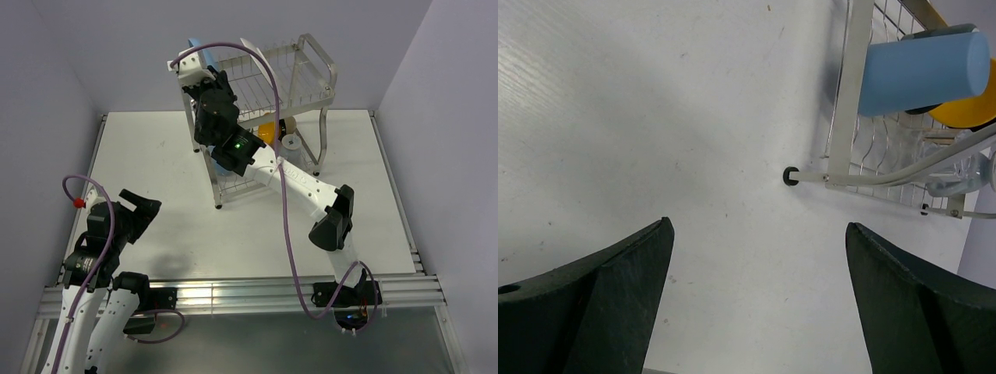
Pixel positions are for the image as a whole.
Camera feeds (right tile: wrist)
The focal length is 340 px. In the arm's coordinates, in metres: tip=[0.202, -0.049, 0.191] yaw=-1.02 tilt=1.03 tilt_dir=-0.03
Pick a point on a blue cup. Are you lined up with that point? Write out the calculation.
Blue cup: pixel (924, 73)
Where the gripper would land if lowered vertically: (619, 194)
Gap right in the image ~ 0.249 m
Gap up in the image ~ 0.118 m
Image right, in the arm's axes = (cos(yaw), sin(yaw)) = (cos(-1.02), sin(-1.02)) = (0.523, -0.852)
Image up, in the arm's axes = (-sin(yaw), cos(yaw)) = (0.852, 0.523)
Move = gap right * image right + gap up * image up = 0.249 * (0.523, -0.852) + 0.118 * (0.852, 0.523) = (0.231, -0.150) m
Target = tip + move = (0.202, -0.049) + (0.231, -0.150) = (0.433, -0.199) m
Distance to move = sqrt(0.231**2 + (-0.150)**2) = 0.275 m
Lined up (within 0.02 m)? 0.275 >= 0.02, so no
